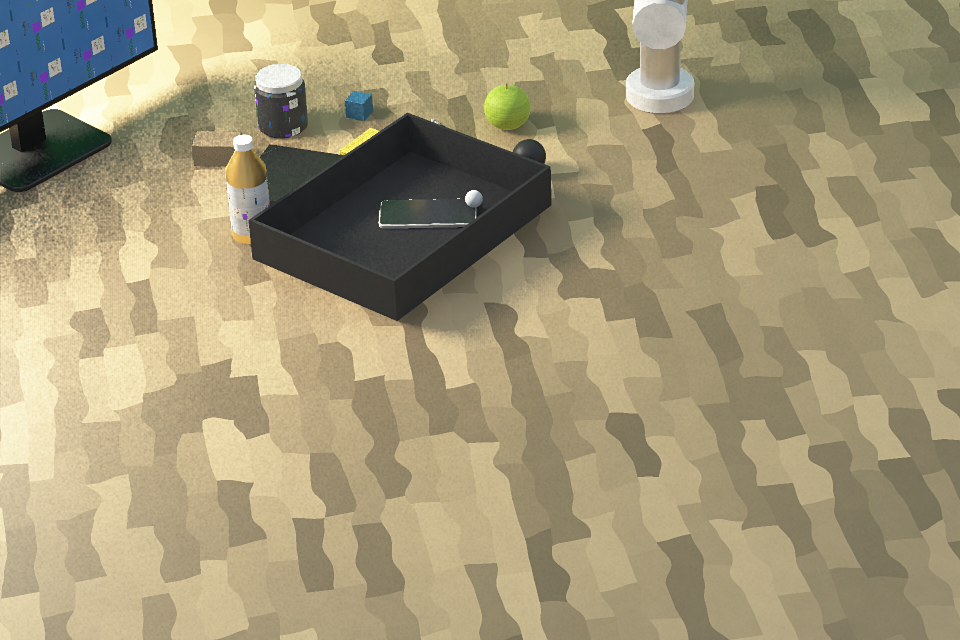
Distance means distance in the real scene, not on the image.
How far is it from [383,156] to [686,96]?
54.4 cm

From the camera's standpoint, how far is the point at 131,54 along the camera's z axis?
4.75 metres

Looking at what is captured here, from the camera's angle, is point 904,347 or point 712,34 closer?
point 904,347

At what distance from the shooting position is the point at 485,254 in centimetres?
436.3

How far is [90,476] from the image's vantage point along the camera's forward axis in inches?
154.91

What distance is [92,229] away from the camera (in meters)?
4.47

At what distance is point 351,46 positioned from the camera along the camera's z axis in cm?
492.8

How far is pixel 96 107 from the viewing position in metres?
4.79

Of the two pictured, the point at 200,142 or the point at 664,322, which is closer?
the point at 664,322

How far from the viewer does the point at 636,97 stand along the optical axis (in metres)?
4.70

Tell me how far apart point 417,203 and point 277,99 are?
1.109ft

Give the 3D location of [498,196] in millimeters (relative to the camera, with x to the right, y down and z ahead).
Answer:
(30, -203, 4497)

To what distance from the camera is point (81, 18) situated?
4625mm

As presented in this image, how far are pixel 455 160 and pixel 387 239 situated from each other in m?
0.23

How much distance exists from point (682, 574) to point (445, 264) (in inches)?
30.92

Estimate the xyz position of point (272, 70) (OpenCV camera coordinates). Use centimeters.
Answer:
(-35.4, -42.6, 466.1)

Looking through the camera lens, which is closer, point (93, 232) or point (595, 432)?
point (595, 432)
